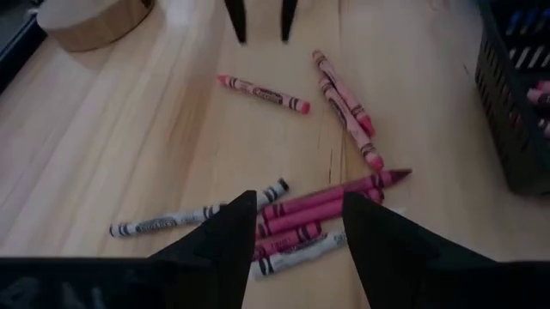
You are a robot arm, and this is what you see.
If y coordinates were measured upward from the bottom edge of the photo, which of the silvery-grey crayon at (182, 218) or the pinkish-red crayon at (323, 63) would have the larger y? the pinkish-red crayon
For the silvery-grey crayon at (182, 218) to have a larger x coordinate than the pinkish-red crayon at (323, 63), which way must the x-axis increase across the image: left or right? left
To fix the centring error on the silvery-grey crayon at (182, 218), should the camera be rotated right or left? left
